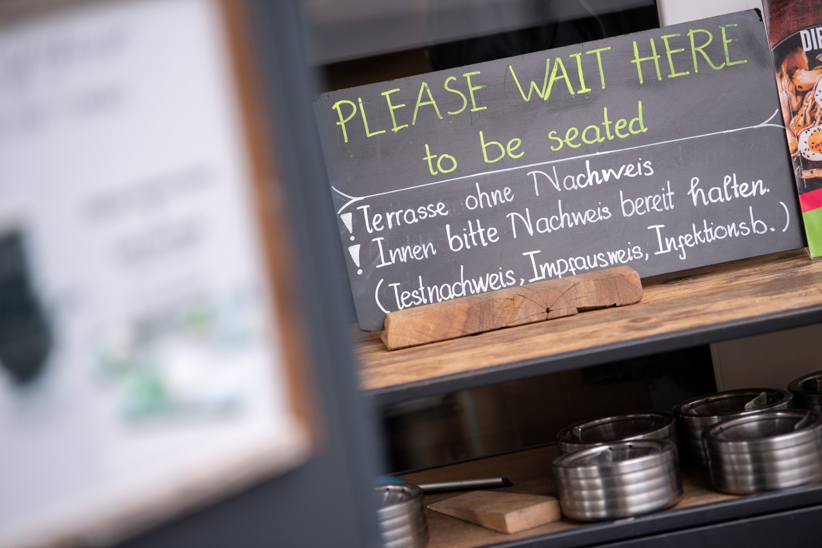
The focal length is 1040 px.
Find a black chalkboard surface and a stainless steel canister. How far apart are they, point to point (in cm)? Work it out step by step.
Black chalkboard surface: at (561, 166), depth ≈ 96.5 cm
Stainless steel canister: at (619, 479), depth ≈ 79.2 cm
Offset across the image ≈ 25.6 cm
Depth offset = 96.5 - 79.2 = 17.3 cm
Total distance = sqrt(offset across the image^2 + depth offset^2) = sqrt(25.6^2 + 17.3^2) = 30.9 cm
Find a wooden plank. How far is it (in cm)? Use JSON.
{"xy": [513, 306], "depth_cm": 90.7}
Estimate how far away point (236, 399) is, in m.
0.517
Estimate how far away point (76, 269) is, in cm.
51.1
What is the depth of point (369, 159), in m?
0.961
